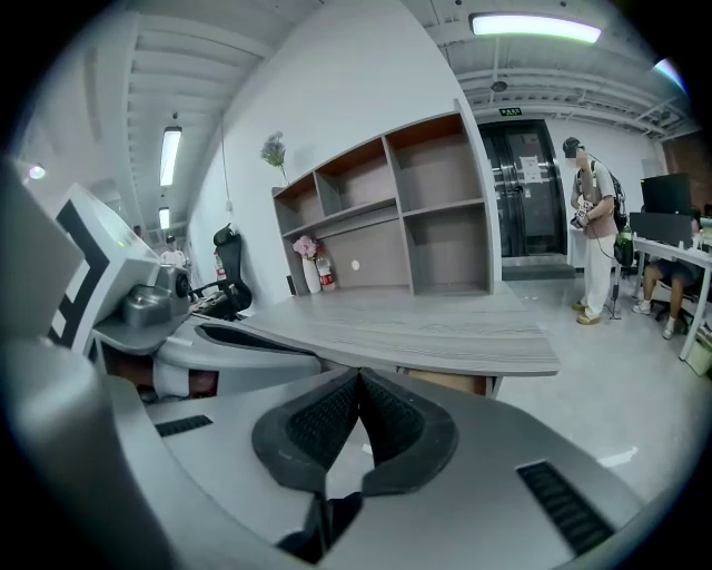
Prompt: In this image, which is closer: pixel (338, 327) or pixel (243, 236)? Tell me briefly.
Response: Pixel (338, 327), it seems.

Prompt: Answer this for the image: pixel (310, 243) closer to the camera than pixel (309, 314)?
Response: No

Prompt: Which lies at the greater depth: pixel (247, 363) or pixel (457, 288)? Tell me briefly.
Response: pixel (457, 288)

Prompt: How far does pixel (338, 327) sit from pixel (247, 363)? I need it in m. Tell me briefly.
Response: Just about 0.384m.

